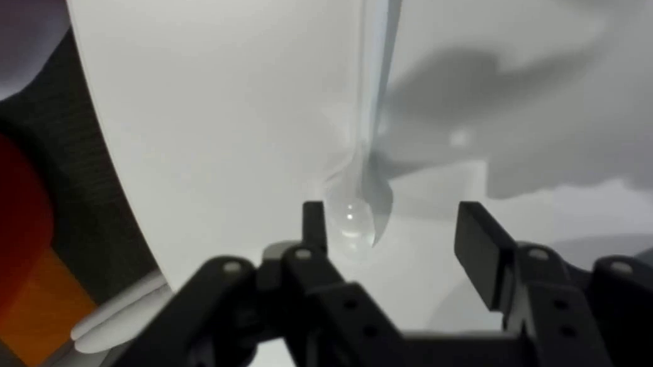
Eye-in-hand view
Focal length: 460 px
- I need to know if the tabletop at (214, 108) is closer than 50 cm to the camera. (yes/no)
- yes
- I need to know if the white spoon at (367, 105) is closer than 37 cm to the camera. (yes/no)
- yes
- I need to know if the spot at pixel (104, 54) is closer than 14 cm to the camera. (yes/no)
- no
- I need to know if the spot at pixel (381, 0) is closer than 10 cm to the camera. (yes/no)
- no
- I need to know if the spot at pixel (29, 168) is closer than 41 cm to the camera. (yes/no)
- no
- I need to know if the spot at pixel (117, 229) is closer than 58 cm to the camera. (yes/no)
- no
